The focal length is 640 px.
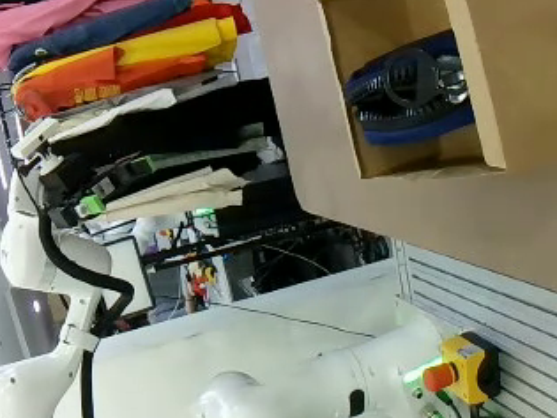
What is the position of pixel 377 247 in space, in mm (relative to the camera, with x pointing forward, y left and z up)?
(3315, -518, -195)

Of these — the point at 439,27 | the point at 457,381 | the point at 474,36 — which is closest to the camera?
the point at 474,36

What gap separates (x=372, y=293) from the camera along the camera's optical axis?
6.637ft

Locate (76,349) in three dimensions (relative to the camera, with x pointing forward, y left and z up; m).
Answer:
(0.980, 0.326, -0.223)

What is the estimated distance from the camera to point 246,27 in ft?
6.829

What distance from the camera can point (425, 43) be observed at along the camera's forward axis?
17.82 inches

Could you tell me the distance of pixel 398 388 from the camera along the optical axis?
0.960 metres

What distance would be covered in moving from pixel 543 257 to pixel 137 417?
1.610m

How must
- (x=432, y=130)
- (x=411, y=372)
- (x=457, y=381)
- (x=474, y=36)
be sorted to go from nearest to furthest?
1. (x=474, y=36)
2. (x=432, y=130)
3. (x=457, y=381)
4. (x=411, y=372)

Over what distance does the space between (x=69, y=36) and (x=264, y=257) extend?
2094mm

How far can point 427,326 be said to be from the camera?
39.81 inches

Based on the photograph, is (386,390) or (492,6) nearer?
(492,6)

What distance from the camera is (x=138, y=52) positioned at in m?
1.946

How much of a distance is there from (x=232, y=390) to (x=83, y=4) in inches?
60.15

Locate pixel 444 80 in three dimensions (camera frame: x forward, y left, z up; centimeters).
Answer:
(42.3, -11.3, 8.9)

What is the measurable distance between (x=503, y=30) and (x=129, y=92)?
1810 millimetres

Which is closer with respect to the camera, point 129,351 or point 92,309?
point 92,309

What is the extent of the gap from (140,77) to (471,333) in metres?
1.473

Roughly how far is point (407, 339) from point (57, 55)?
4.894 feet

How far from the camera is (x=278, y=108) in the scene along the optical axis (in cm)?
110.9

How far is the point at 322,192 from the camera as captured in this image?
99.7cm

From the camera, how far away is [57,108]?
2025 millimetres

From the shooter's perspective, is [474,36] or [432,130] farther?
[432,130]
